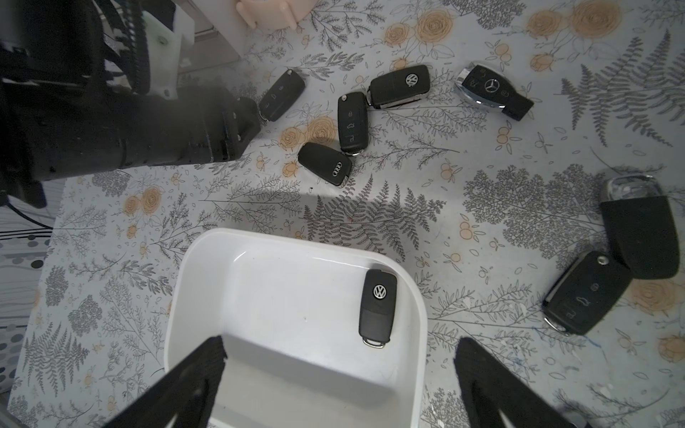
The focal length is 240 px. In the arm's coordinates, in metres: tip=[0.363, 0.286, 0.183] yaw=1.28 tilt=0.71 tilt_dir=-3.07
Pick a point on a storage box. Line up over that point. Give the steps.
Storage box: pixel (282, 296)
Going straight down, the gripper lands at: (384, 301)
Error right in the picture ≈ -0.119 m
Error up in the picture ≈ -0.002 m
Picture right, in the arm's axes = (cos(yaw), sin(yaw)) = (cos(1.28), sin(1.28)) = (0.287, 0.958)
Picture up, in the arm's axes = (-sin(yaw), cos(yaw)) = (-0.958, 0.287)
Move = error right × picture right + error up × picture up = -0.119 × (0.287, 0.958) + (-0.002) × (-0.958, 0.287) = (-0.032, -0.115) m
Goal = tip + move = (0.363, 0.286) + (-0.032, -0.115) = (0.331, 0.171) m
Length of the move = √((-0.032)² + (-0.115)²) = 0.119 m
Lined up to begin with (within 0.02 m)? 0.119 ≥ 0.02, so no
